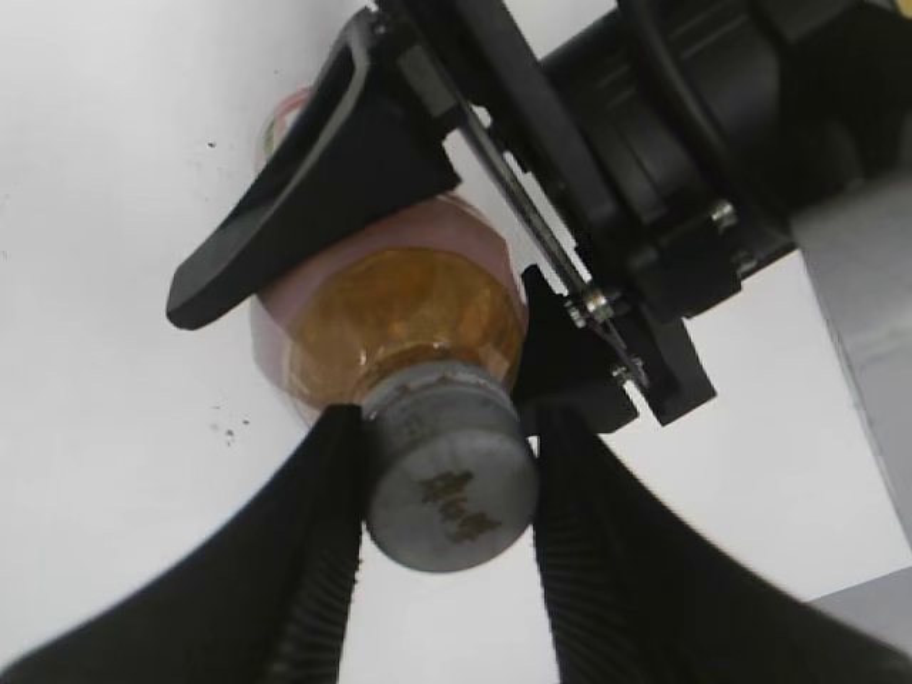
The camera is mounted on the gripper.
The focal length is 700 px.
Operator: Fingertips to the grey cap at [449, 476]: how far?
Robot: 0.016 meters
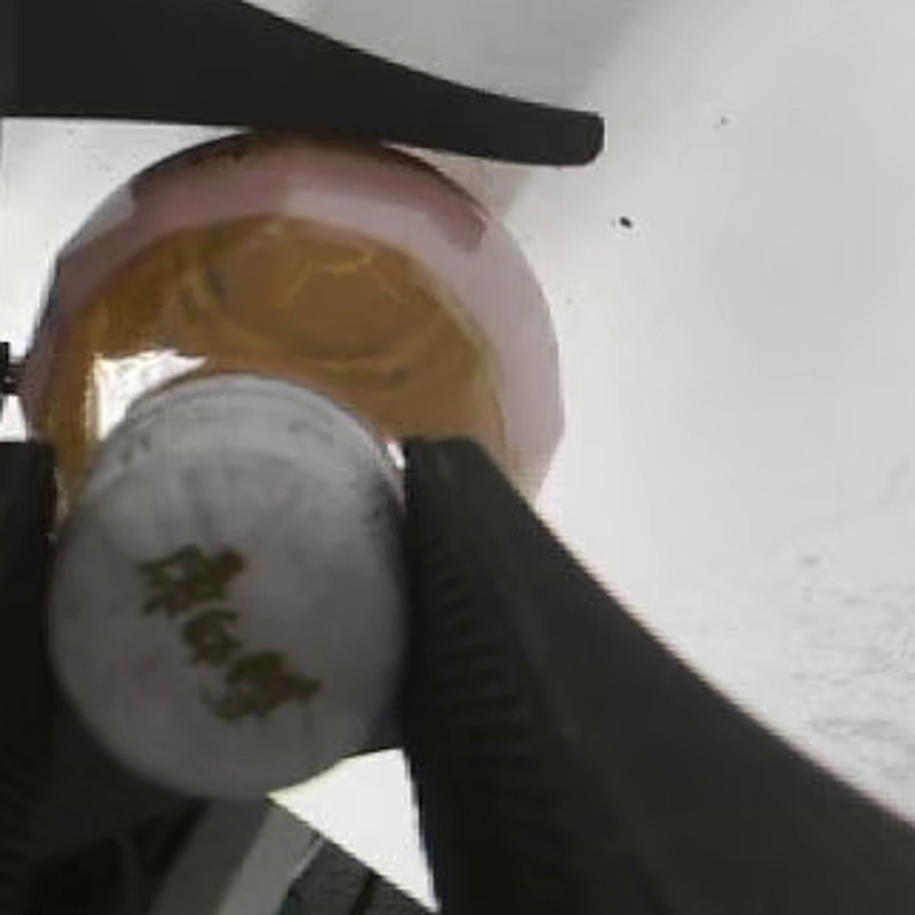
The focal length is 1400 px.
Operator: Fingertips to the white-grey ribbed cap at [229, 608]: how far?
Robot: 0.017 meters
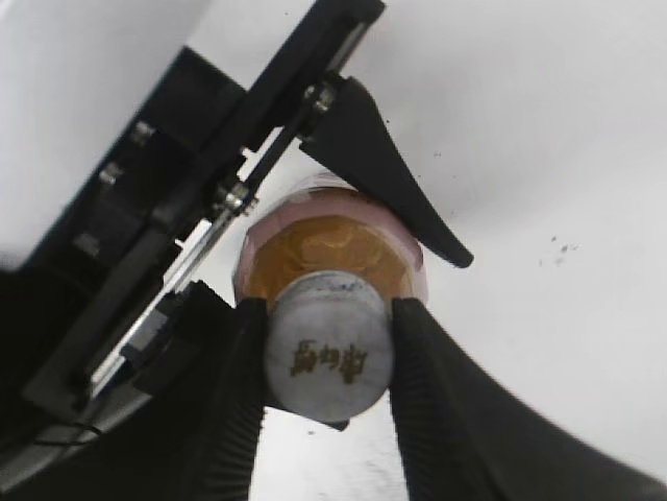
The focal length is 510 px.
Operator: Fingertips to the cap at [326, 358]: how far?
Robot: 0.016 meters
